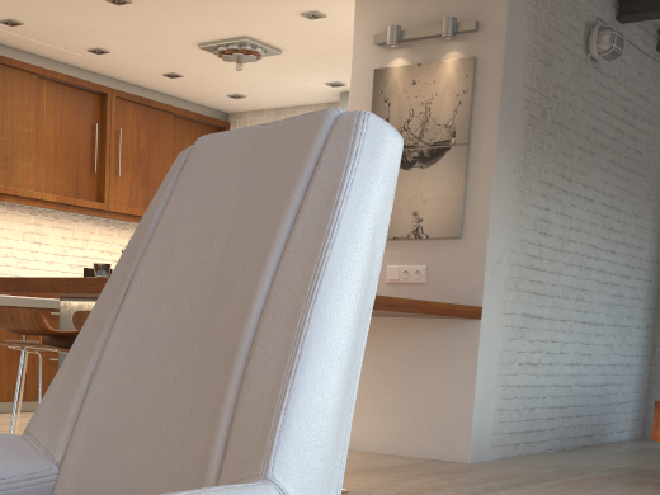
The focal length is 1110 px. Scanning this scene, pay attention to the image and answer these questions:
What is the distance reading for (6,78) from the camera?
29.3 feet

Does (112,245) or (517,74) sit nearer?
(517,74)

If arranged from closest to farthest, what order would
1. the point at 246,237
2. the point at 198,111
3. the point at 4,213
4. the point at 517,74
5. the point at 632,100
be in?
the point at 246,237, the point at 517,74, the point at 632,100, the point at 4,213, the point at 198,111

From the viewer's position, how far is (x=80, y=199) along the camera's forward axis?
9.51 meters

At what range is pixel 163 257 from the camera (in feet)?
5.68

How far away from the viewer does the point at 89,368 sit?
1.74 metres

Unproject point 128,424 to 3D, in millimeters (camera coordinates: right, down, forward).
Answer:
(-295, 254, 1615)

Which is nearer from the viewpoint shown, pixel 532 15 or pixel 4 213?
pixel 532 15

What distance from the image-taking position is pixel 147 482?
1534 millimetres

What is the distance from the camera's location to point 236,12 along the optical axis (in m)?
7.94

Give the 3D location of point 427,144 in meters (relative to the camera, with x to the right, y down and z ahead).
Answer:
(0.56, -0.58, 6.98)

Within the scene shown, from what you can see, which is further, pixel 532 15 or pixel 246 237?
pixel 532 15

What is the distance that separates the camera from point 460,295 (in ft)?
22.3

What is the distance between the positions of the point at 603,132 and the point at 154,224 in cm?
680

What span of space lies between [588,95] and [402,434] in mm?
2627

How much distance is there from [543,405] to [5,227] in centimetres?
469

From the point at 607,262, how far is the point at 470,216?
2039 mm

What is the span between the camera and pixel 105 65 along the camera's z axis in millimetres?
9488

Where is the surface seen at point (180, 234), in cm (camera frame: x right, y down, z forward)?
(-23, -2, 173)

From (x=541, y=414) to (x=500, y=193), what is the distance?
161 centimetres

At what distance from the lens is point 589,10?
789 cm

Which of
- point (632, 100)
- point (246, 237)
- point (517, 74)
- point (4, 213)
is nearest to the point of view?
point (246, 237)

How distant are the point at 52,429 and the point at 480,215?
5229 millimetres
